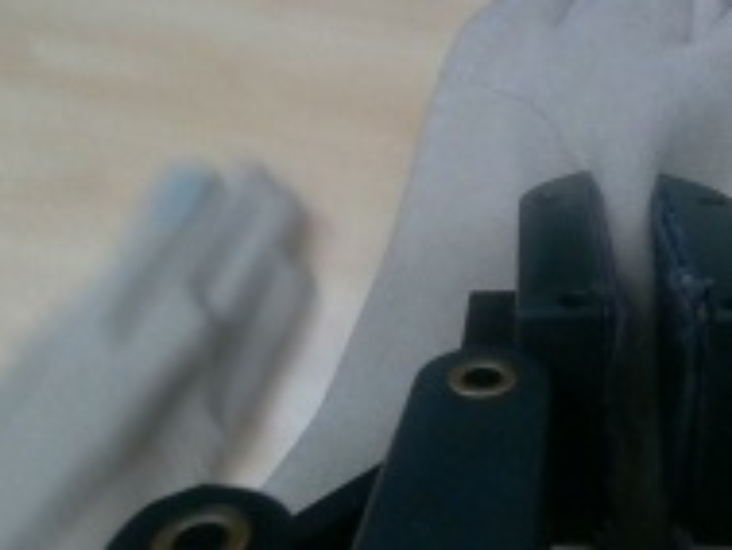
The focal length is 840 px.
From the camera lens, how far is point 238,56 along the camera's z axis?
36.3 centimetres

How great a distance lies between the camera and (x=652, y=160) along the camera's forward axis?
113mm

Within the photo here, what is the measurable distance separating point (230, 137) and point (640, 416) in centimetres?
26.4

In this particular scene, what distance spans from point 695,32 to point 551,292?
0.245 ft

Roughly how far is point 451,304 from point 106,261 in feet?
0.664

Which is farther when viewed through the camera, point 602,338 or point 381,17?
point 381,17

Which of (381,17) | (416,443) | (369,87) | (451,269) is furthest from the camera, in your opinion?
(381,17)

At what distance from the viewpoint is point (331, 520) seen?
66 mm

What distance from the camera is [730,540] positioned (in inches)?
2.95

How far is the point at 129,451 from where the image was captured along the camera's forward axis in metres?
0.255

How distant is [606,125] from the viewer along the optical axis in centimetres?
11.9

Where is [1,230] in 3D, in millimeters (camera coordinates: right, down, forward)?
(-122, -16, 320)

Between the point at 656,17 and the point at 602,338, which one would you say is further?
the point at 656,17

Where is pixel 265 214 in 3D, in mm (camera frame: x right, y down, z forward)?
(-31, -20, 284)

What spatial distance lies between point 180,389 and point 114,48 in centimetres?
18.4

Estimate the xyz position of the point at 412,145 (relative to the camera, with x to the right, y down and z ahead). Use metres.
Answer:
(0.018, -0.048, 0.314)

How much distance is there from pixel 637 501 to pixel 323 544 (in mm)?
39

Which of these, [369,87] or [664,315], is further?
[369,87]

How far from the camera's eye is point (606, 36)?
0.130 m

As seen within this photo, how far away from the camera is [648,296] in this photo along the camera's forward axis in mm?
96

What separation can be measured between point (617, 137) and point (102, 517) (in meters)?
0.187

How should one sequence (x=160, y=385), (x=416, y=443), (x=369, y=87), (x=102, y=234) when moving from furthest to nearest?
(x=369, y=87)
(x=102, y=234)
(x=160, y=385)
(x=416, y=443)

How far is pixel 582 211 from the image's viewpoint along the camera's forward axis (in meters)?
0.092
